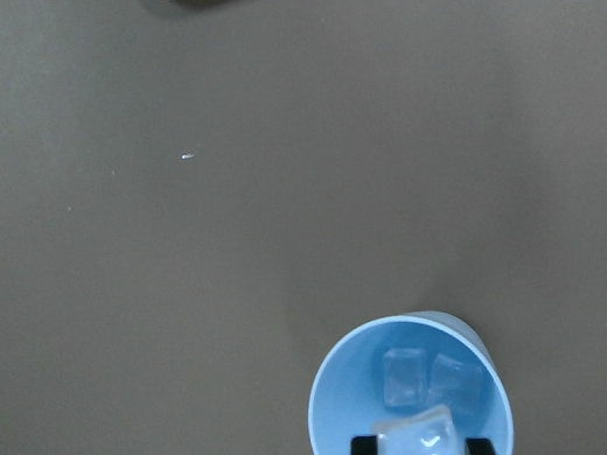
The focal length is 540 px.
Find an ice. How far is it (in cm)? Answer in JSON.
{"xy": [405, 387], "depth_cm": 27.3}
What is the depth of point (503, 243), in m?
0.275
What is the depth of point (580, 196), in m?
0.268
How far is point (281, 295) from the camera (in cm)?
30.0
